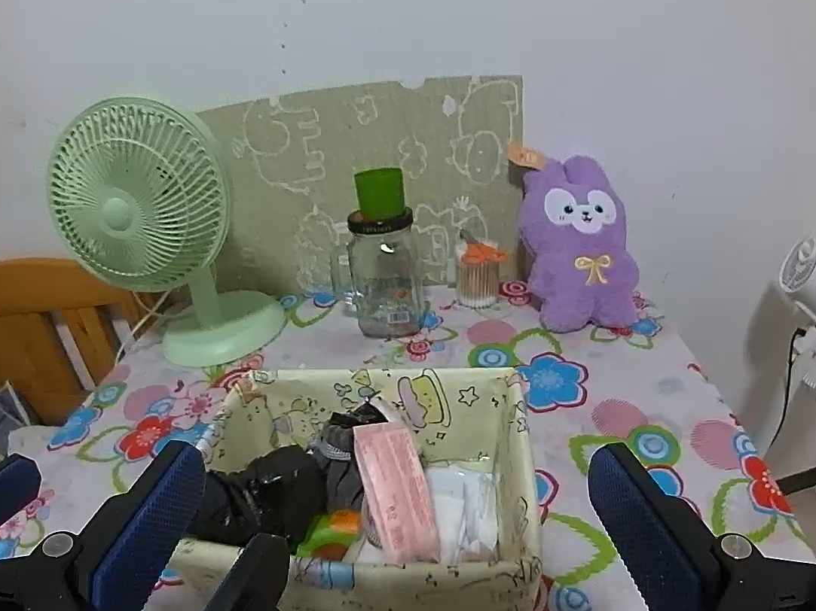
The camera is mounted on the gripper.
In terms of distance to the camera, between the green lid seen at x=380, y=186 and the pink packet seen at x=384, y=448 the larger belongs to the green lid.
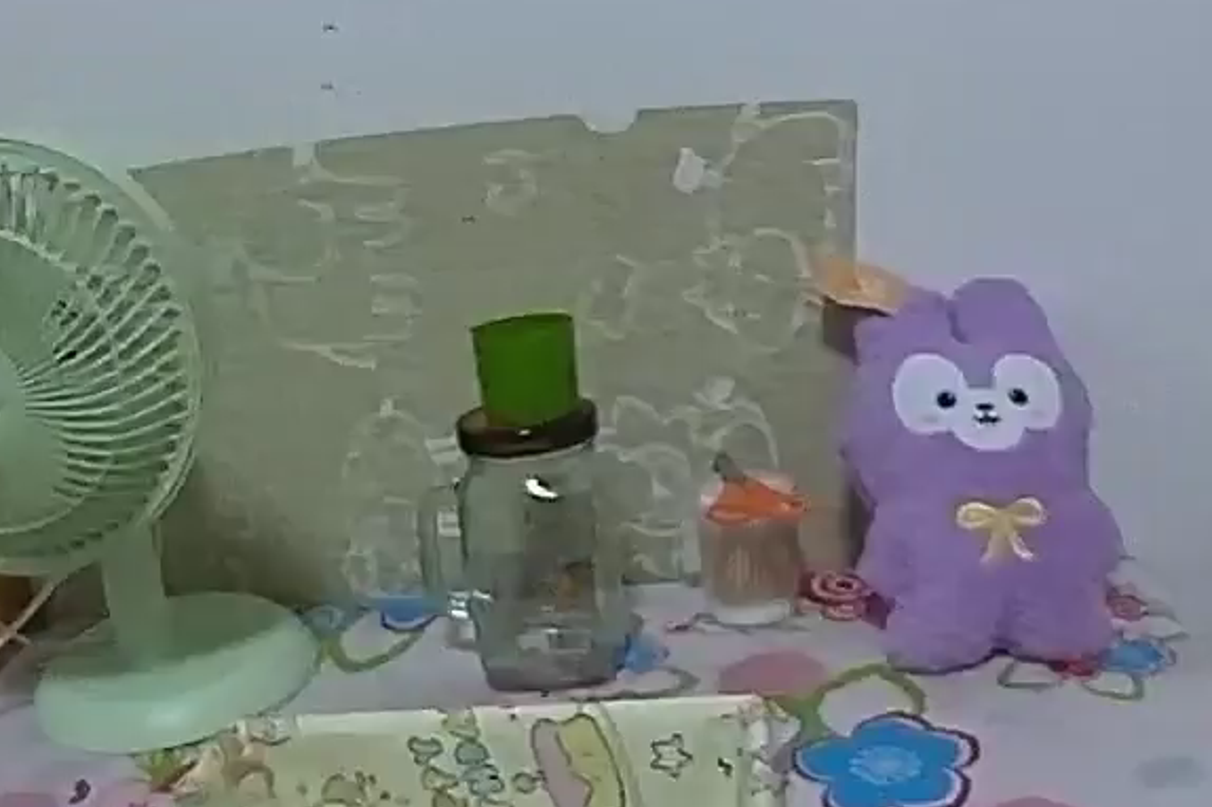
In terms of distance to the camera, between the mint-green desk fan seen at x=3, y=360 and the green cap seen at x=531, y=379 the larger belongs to the green cap.
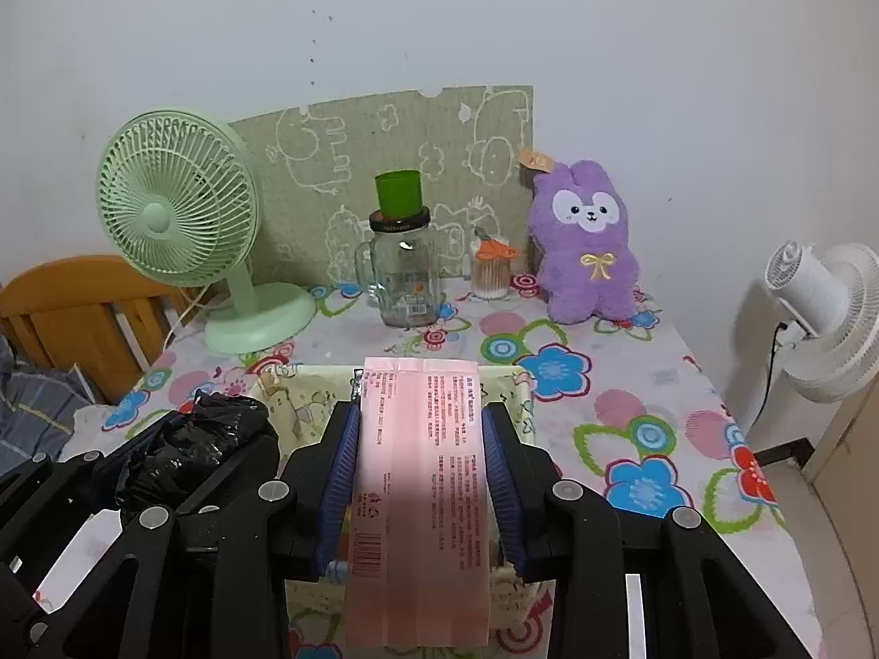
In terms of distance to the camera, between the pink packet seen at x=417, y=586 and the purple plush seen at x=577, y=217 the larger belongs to the purple plush.
